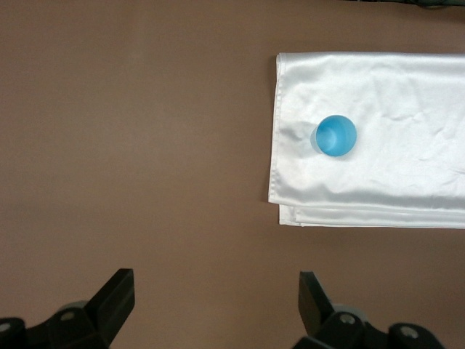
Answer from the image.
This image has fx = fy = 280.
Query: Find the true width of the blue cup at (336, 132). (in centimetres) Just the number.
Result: 8.0
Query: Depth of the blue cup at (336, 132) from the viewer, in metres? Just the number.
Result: 0.545
